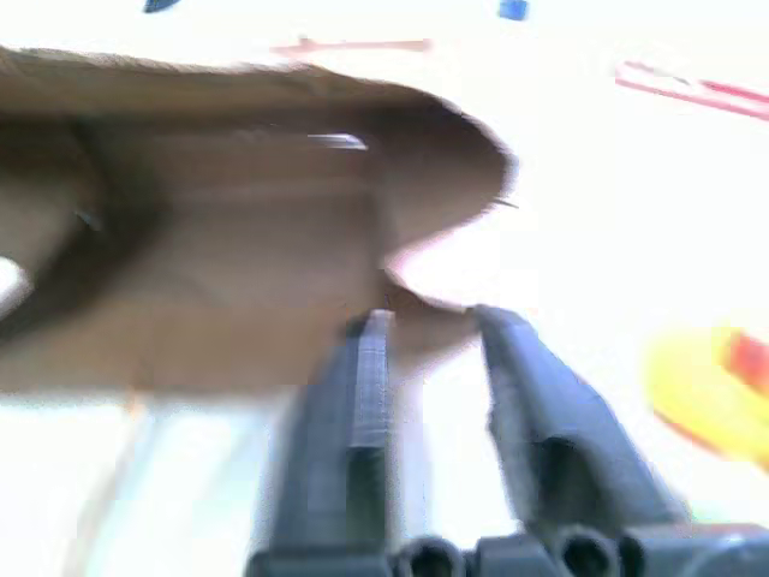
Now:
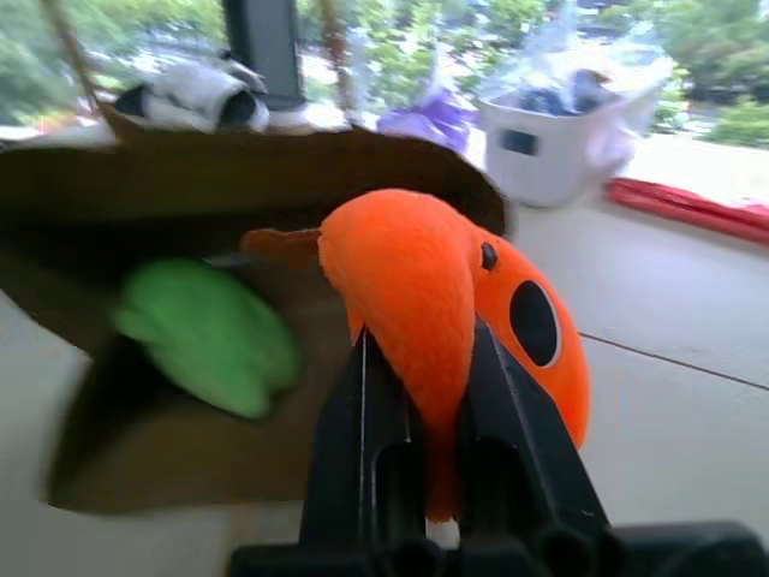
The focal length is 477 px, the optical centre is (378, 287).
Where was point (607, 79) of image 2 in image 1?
out of view
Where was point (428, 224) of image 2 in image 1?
moved
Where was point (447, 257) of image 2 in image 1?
moved
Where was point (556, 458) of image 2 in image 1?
on the gripper
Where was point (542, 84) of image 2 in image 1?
out of view
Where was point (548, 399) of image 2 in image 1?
on the gripper
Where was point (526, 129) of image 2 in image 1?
out of view
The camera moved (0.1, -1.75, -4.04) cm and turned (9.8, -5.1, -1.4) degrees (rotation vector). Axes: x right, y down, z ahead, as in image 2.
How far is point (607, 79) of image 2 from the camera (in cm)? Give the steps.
Same point in image 1: out of view, so can't triangulate
Estimated depth ≈ 46.9 cm
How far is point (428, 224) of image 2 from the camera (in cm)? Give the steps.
Same point in image 1: it moved, so can't triangulate
Estimated depth ≈ 7.9 cm
